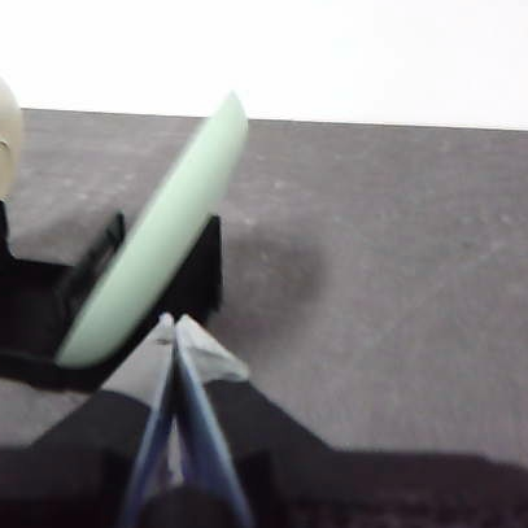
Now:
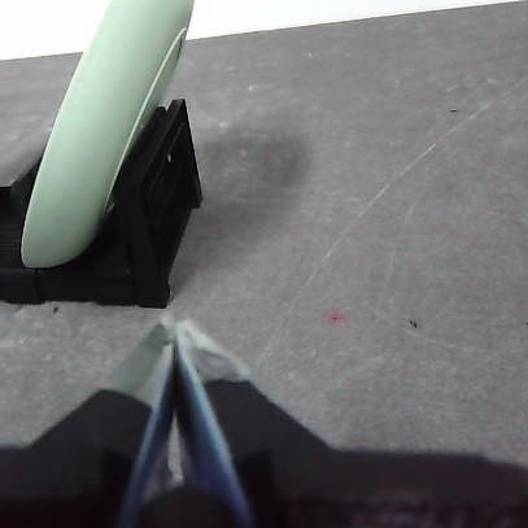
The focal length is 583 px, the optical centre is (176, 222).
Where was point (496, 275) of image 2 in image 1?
[488, 436]
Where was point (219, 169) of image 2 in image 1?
[241, 271]
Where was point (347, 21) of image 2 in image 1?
[375, 125]
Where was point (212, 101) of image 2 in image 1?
[240, 193]
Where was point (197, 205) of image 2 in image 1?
[217, 309]
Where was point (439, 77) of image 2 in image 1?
[456, 205]
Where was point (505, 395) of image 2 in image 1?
out of view
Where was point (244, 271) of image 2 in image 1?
hidden
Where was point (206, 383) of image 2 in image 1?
on the gripper
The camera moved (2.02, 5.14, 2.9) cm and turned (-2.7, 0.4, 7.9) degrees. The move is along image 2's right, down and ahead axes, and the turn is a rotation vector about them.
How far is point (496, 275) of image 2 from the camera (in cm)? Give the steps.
Same point in image 1: (488, 436)
Lens distortion: small
Corrected for the turn = (488, 436) rotated by (2.7, -0.4, -7.9) degrees = (502, 361)
Parallax in y = 361 - 275 = 86 px
Pixels from centre = 361 - 222 = 139 px
Depth = (focal length × move down - pixels from centre × move ahead) / parallax = (583 × 5.14 - 139 × 2.9) / 86 = (2996.62 - 403.1) / 86 = 2593.52 / 86 = 30.2 cm
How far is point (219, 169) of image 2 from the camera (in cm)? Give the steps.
Same point in image 1: (241, 271)
Lens distortion: small
Corrected for the turn = (241, 271) rotated by (2.7, -0.4, -7.9) degrees = (241, 234)
Parallax in y = 234 - 169 = 65 px
Pixels from centre = 234 - 222 = 12 px
Depth = (focal length × move down - pixels from centre × move ahead) / parallax = (583 × 5.14 - 12 × 2.9) / 65 = (2996.62 - 34.8) / 65 = 2961.82 / 65 = 45.6 cm
